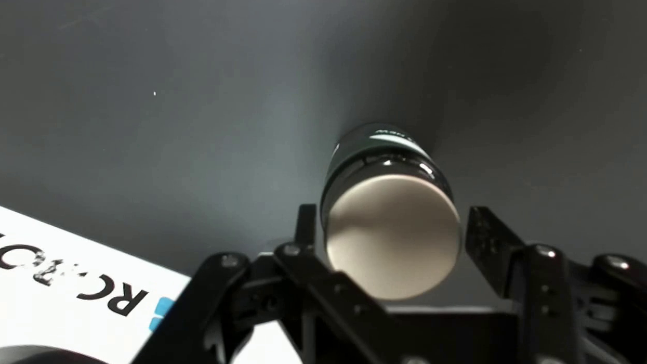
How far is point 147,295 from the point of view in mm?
270

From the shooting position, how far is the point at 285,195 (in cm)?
27.5

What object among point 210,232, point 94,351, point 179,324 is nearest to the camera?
point 179,324

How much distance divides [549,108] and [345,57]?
5.26 inches

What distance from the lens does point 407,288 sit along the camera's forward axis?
0.156 metres

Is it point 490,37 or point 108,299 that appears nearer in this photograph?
point 490,37

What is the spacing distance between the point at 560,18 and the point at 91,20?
0.954 feet

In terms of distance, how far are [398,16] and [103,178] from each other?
0.768 ft

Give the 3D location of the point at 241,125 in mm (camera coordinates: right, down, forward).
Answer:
(-56, -39, 261)

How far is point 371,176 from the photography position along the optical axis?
0.152m

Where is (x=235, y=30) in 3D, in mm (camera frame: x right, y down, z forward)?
(-56, -96, 242)

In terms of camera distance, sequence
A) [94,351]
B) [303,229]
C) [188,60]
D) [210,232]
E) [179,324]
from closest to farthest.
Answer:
[179,324] → [303,229] → [94,351] → [188,60] → [210,232]

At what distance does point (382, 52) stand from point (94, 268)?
250mm

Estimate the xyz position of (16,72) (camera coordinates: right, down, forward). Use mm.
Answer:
(-208, -75, 261)

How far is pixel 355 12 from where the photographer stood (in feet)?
0.769

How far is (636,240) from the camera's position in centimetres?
26.4

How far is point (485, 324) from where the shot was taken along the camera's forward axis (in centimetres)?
9.2

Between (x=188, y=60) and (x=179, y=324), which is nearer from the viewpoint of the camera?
(x=179, y=324)

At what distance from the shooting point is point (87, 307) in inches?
9.62

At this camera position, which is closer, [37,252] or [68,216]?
[37,252]

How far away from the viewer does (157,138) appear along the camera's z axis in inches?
10.55

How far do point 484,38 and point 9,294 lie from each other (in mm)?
330

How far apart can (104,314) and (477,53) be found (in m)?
0.287
